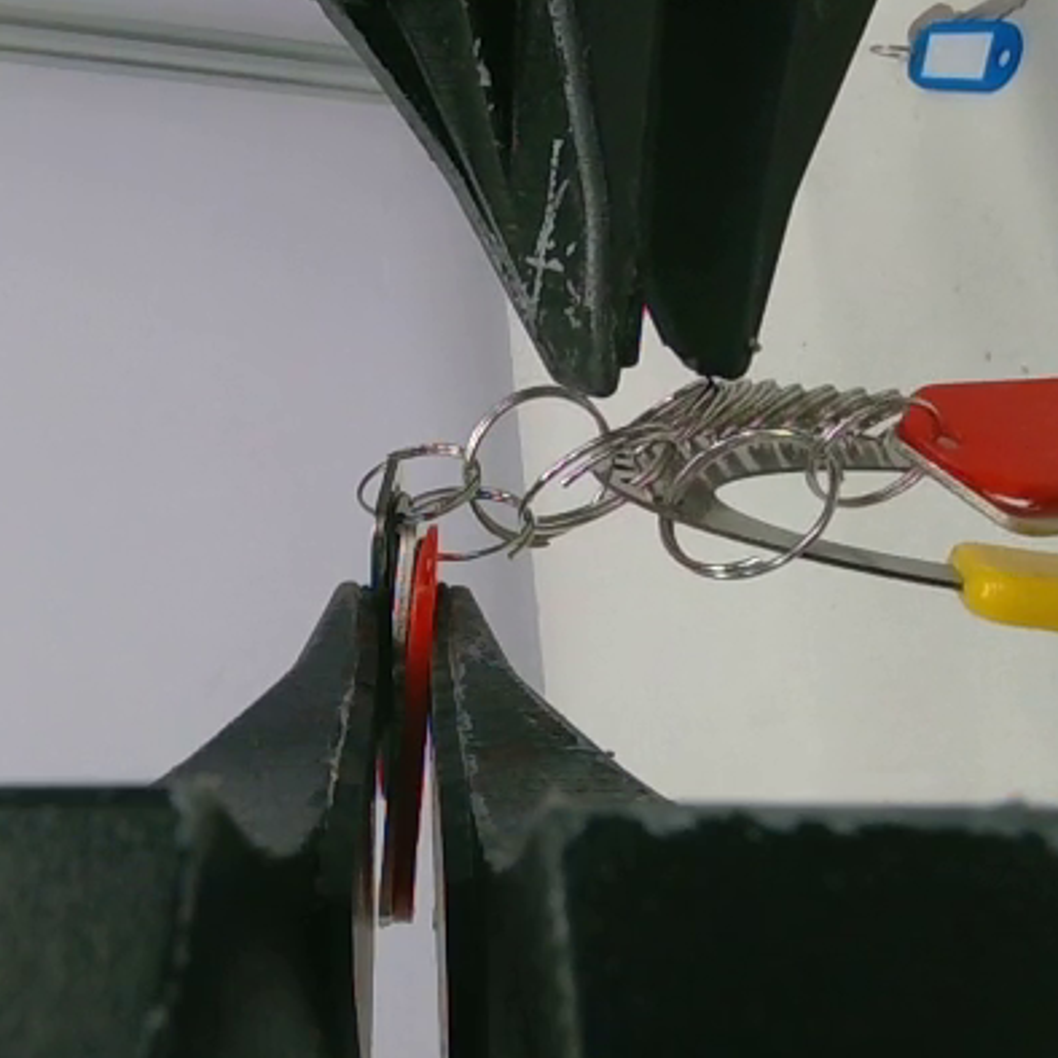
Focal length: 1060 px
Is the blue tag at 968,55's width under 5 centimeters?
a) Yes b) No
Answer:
a
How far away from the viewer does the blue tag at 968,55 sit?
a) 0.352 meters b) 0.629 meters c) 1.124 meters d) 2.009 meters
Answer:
a
